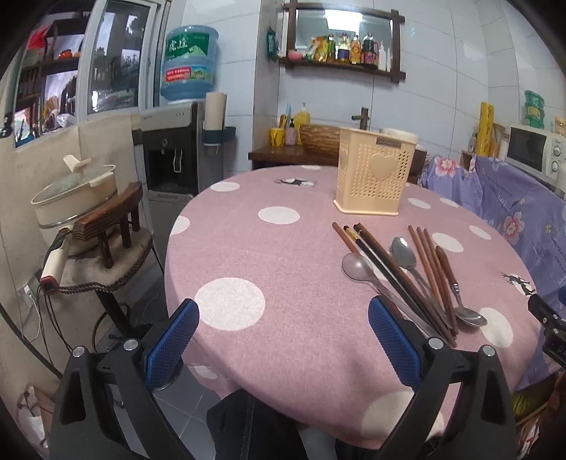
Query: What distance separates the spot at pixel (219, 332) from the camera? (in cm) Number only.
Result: 16.6
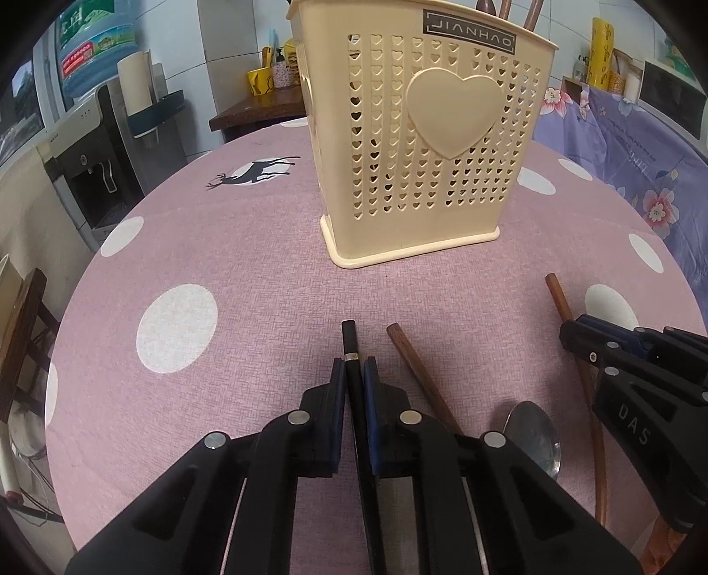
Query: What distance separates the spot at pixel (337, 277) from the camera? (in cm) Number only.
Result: 16.8
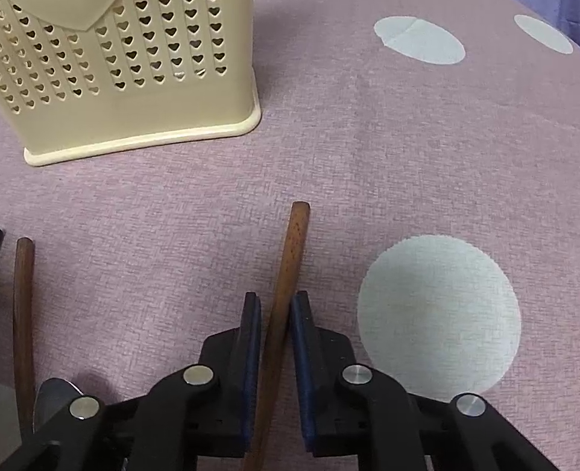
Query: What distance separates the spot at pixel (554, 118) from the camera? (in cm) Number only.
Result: 19.6
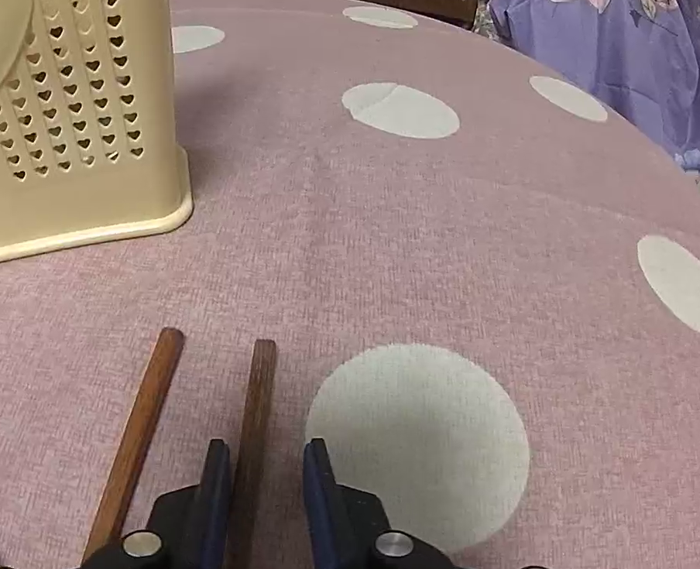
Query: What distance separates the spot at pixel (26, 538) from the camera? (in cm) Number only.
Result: 9.4
